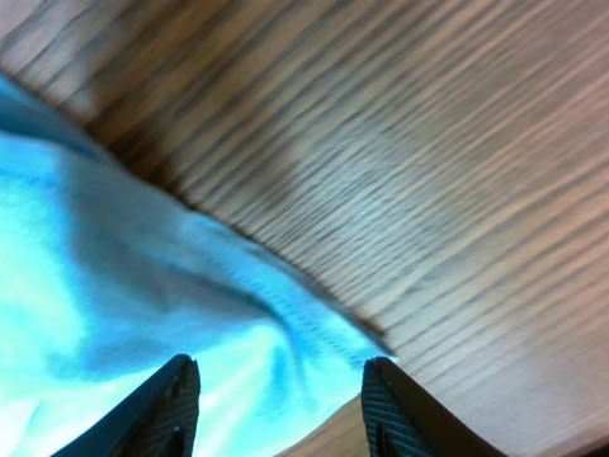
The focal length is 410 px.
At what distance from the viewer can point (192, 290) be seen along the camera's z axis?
0.414ft

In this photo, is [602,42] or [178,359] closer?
[178,359]

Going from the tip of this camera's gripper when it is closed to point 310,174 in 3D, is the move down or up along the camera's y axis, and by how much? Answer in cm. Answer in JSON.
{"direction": "up", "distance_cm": 5.0}

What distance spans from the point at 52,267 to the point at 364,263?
0.093 meters

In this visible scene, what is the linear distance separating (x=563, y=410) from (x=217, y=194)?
0.703 ft

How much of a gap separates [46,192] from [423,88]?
0.099 metres

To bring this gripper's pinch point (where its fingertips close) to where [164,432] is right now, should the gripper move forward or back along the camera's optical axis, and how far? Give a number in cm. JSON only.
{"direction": "back", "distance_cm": 2.5}

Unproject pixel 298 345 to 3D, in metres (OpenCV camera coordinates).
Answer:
(-0.002, 0.042, 0.149)

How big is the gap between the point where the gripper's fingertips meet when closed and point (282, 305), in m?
0.045

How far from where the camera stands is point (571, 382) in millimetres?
203

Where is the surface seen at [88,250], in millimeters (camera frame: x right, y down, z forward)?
(-59, 6, 108)

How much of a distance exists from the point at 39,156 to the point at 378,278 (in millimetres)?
106

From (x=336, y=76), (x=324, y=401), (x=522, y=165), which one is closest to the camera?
(x=336, y=76)

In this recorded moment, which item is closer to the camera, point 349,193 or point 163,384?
point 163,384

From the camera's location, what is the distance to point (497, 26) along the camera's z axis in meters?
0.103

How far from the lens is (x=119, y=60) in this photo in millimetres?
90

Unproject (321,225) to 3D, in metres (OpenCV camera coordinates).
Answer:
(0.005, -0.001, 0.125)

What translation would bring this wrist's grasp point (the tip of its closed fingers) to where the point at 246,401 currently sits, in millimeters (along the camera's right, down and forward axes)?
(-16, 32, 63)

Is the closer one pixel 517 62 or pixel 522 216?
pixel 517 62

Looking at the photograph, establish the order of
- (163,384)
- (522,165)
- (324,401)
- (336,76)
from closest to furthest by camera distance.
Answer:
(163,384) < (336,76) < (522,165) < (324,401)

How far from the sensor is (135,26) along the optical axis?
87mm

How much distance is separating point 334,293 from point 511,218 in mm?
63

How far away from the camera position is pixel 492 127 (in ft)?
0.388

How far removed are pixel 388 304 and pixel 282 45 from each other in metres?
0.095

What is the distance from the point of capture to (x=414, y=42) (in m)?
0.101

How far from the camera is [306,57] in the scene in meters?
0.098

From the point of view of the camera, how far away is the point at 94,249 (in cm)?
10.9
